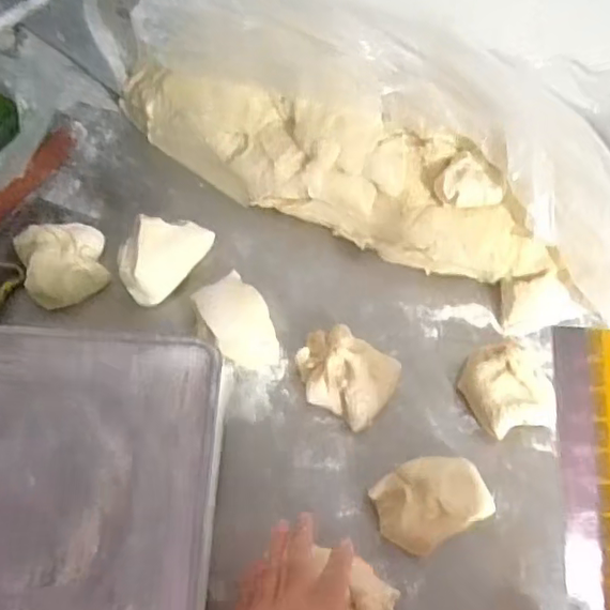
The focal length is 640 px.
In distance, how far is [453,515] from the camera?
0.52 m

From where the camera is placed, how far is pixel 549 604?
0.51 metres

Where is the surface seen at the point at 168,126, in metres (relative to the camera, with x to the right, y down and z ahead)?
(-0.152, -0.199, 0.710)

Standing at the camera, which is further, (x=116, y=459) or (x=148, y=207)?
(x=148, y=207)

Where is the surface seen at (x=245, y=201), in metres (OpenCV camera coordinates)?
(-0.065, -0.114, 0.700)

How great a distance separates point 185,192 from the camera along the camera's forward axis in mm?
710

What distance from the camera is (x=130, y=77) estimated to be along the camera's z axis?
0.73 metres

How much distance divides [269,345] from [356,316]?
95mm

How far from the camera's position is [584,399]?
44.8 cm

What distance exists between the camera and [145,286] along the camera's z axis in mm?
618

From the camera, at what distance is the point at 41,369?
0.49 m

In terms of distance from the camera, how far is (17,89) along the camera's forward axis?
27.26 inches

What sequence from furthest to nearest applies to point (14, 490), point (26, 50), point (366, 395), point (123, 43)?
point (26, 50), point (123, 43), point (366, 395), point (14, 490)

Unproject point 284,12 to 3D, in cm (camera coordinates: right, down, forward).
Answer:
(-2.2, -31.2, 67.9)

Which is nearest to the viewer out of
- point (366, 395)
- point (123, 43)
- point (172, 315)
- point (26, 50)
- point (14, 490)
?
point (14, 490)

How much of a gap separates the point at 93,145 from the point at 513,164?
0.47m

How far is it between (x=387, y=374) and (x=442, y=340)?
8.7cm

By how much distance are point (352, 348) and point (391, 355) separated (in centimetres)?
5.7

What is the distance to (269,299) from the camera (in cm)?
64.2

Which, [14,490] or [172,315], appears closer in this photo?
[14,490]

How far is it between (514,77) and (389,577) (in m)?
0.47

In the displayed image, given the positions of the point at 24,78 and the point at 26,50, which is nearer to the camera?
the point at 24,78

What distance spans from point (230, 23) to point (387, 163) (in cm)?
22.8
